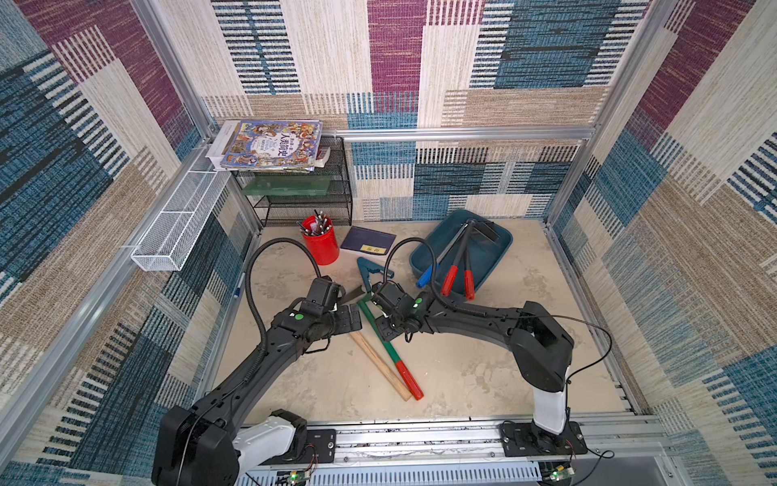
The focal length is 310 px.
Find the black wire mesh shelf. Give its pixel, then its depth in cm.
(338, 193), 97.7 cm
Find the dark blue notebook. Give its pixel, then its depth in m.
(361, 243), 1.158 m
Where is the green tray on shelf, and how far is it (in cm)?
(323, 183), 103.7 cm
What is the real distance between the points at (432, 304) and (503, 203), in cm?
74.9
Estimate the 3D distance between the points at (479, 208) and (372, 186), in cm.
44.1
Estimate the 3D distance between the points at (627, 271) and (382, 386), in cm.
76.7
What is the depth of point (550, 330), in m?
0.507
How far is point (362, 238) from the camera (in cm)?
119.0
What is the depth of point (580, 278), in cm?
109.2
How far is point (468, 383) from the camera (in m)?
0.847
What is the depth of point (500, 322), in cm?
52.5
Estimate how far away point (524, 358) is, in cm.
48.3
